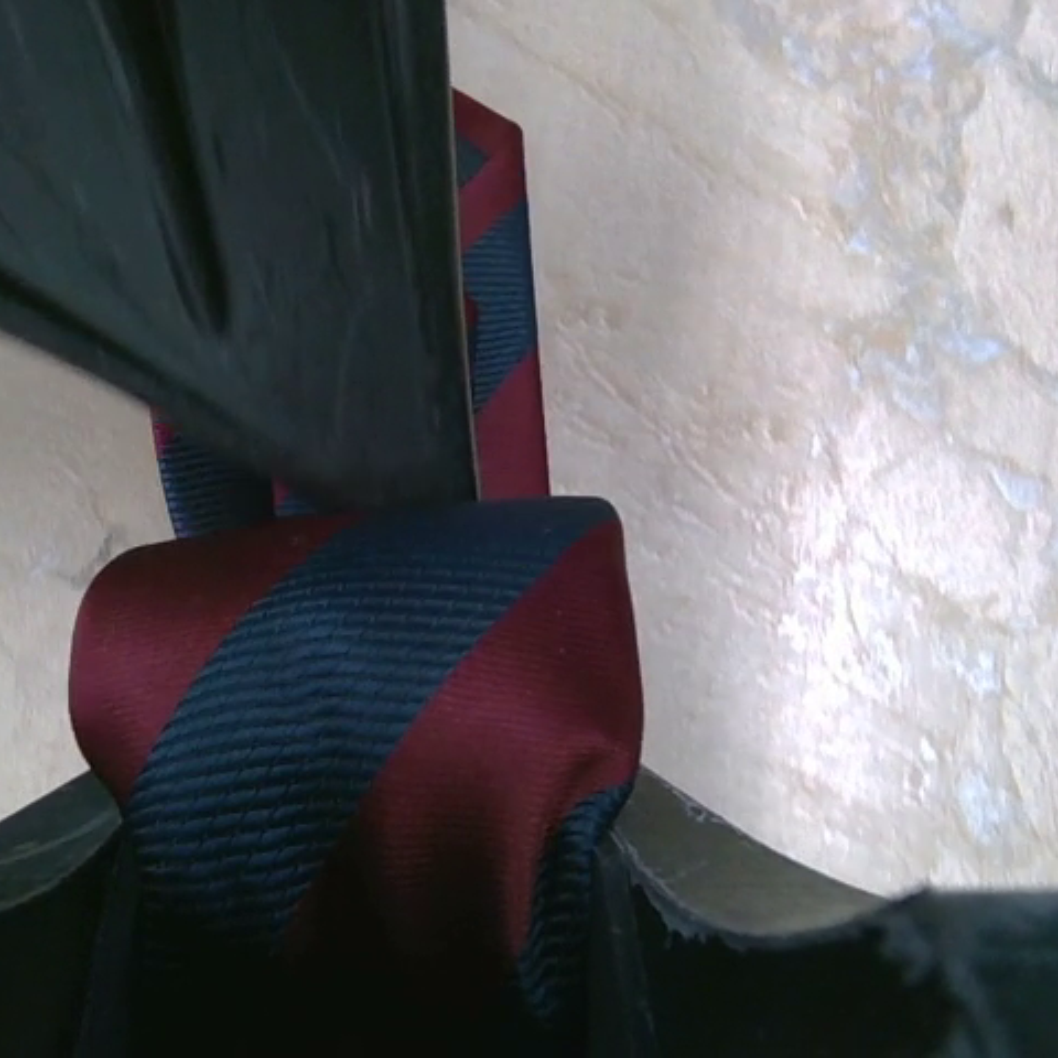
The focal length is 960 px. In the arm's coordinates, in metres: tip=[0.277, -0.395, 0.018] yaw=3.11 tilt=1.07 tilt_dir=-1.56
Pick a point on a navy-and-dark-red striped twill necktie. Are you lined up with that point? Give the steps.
Navy-and-dark-red striped twill necktie: pixel (362, 699)
Going straight down, the gripper lands at: (395, 689)
Gap right in the picture ≈ 0.004 m
Gap up in the picture ≈ -0.005 m
Picture right, in the arm's axes = (cos(yaw), sin(yaw)) = (cos(3.11), sin(3.11)) = (-1.000, 0.032)
Picture up, in the arm's axes = (-sin(yaw), cos(yaw)) = (-0.032, -1.000)
Move = gap right * picture right + gap up * picture up = 0.004 * (-1.000, 0.032) + (-0.005) * (-0.032, -1.000) = (-0.004, 0.005) m
Target = tip + move = (0.277, -0.395) + (-0.004, 0.005) = (0.273, -0.390) m
Distance to move = sqrt((-0.004)^2 + 0.005^2) = 0.006 m
Lined up (within 0.02 m)? 0.006 < 0.02, so yes
